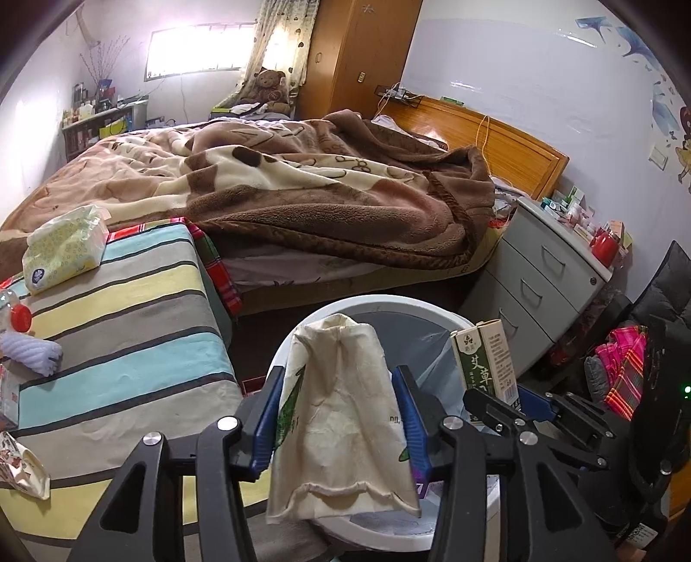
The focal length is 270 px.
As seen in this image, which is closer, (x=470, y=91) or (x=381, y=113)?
(x=470, y=91)

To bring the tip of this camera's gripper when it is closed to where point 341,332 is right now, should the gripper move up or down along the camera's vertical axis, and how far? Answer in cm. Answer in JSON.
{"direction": "up", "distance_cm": 2.3}

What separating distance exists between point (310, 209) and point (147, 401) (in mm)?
397

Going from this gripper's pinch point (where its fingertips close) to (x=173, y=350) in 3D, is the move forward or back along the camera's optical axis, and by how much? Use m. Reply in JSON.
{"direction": "forward", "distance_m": 0.056}

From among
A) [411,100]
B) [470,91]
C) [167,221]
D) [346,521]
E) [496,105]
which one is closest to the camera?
[346,521]

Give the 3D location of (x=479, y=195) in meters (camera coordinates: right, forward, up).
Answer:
(0.402, 0.662, 0.318)

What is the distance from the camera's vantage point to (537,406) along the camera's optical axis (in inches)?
5.47

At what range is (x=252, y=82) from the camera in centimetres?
159.4

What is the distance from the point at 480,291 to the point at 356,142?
0.73m

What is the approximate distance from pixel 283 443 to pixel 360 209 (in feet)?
1.54

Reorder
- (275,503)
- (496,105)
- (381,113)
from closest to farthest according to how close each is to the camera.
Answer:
(275,503) < (496,105) < (381,113)

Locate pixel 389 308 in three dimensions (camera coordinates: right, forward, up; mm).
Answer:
(49, 275, -5)

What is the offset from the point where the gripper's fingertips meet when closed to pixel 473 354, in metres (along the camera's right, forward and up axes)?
(0.086, 0.027, 0.001)

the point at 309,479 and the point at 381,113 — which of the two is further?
the point at 381,113

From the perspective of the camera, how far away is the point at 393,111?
151.2 cm

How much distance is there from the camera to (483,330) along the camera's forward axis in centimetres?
15.4

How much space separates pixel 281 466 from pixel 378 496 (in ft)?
0.13

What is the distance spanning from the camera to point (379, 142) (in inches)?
33.17

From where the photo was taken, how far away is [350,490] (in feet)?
0.27

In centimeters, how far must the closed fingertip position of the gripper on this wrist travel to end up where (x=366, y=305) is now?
14.0

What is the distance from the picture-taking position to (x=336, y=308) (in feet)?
0.82

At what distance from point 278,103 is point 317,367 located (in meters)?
2.47

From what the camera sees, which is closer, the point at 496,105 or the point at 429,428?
the point at 429,428

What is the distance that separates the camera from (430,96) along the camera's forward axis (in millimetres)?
1312

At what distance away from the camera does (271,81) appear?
1.65 m

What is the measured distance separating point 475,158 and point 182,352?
0.94 meters

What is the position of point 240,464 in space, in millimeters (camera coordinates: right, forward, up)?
(-29, 61, -46)
